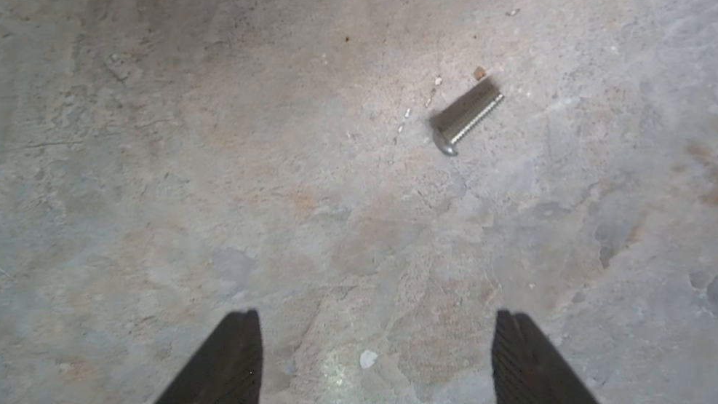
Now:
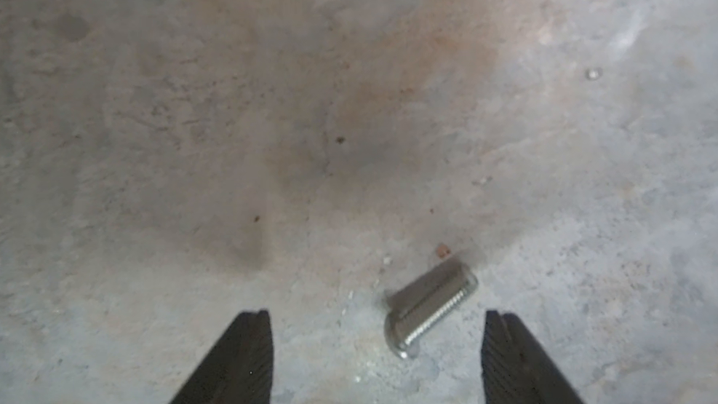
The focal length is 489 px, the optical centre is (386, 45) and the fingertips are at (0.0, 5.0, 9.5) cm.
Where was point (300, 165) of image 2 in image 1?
out of view
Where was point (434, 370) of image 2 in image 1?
[462, 189]
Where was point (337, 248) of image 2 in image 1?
[403, 68]
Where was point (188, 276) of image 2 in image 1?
[286, 91]
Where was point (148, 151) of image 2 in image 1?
out of view
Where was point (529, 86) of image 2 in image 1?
out of view
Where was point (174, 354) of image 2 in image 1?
[261, 168]
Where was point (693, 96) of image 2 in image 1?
out of view
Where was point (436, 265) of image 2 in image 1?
[473, 86]
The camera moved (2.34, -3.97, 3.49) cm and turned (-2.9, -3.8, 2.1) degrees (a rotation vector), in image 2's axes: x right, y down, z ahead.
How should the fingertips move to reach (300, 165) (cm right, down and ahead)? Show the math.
Match in image 1: out of view, so can't triangulate
Estimated depth ~ 9.0 cm
Right of the camera ~ -1.6 cm
Down from the camera ~ 2.0 cm
Offset = (right, down, depth) - fingertips = (-1.6, 2.0, 9.0) - (0.0, 5.0, 9.5) = (-1.6, -3.0, -0.5) cm
Between the fingers? no
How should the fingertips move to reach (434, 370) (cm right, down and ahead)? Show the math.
Match in image 1: (462, 189)
Lens distortion: small
With the camera's turn undone = (462, 189) rotated by (2.9, 3.8, -2.1) degrees = (499, 161)
Disparity in y = 161 - 370 = -209 px
Pixels from centre = 161 - 45 = 116 px
Depth = (focal length * move down - pixels from centre * move ahead) / disparity = (489 * (-3.97) - 116 * 3.49) / (-209) = (-1941.33 - 404.84) / (-209) = -2346.17 / (-209) = 11.2 cm
Right of the camera ~ 1.1 cm
Down from the camera ~ 7.0 cm
Offset = (right, down, depth) - fingertips = (1.1, 7.0, 11.2) - (0.0, 5.0, 9.5) = (1.1, 2.0, 1.7) cm
Between the fingers? no
